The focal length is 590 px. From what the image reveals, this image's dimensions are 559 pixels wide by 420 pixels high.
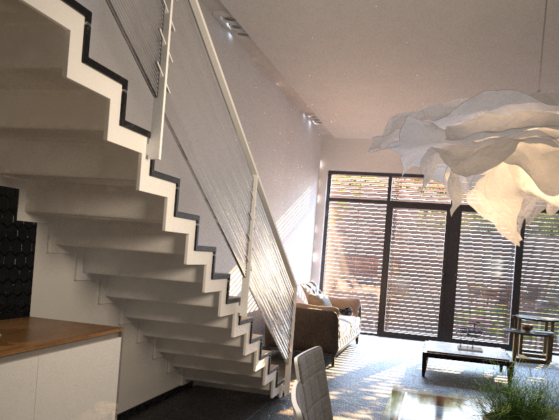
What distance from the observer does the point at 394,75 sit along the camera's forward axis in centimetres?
673

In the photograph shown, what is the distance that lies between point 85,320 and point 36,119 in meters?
1.74

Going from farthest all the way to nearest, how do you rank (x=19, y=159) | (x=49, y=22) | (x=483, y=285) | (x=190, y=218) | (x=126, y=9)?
(x=483, y=285) → (x=190, y=218) → (x=19, y=159) → (x=126, y=9) → (x=49, y=22)

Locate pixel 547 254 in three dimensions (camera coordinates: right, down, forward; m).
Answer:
(4.52, 0.74, 9.88)

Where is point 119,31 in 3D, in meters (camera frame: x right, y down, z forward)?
(-1.10, -1.22, 4.20)

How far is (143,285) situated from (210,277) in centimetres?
66

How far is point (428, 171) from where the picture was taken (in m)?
2.13

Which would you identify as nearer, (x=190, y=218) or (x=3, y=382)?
(x=3, y=382)

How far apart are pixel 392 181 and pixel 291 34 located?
17.7 ft

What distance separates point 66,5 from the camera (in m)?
2.19

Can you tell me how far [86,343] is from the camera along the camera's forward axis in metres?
2.91

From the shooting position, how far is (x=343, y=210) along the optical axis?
35.7ft

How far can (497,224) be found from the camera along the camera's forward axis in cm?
208

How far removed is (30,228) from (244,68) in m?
3.86

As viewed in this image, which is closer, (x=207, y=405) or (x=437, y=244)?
(x=207, y=405)

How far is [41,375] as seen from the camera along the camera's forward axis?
8.39 feet

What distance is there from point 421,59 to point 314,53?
1.10 m

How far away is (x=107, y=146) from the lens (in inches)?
113

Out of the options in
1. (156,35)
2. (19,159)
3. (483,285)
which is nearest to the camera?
(156,35)

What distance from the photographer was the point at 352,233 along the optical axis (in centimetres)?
1078

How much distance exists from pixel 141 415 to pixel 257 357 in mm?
1008

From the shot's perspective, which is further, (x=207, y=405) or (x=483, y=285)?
(x=483, y=285)

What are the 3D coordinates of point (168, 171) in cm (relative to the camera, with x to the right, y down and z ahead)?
(-92, -32, 501)
